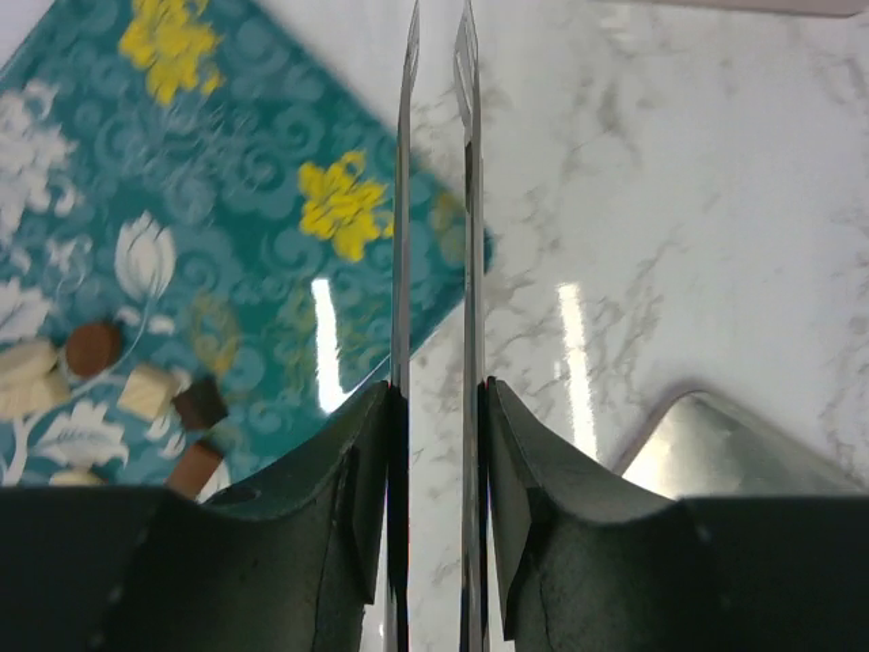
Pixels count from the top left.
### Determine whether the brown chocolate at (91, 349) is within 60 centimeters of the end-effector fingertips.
Yes

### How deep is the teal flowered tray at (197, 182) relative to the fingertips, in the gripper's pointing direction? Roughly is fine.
18 centimeters

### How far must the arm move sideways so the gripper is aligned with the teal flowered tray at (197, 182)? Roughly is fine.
Left by 14 centimeters

